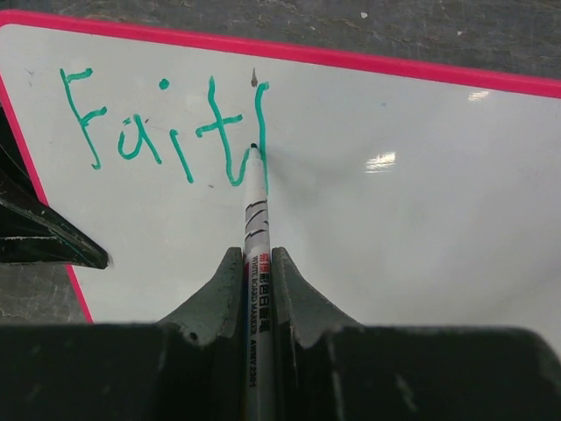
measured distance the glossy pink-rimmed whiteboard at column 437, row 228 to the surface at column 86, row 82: 18.1 cm
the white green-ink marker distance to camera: 14.5 cm
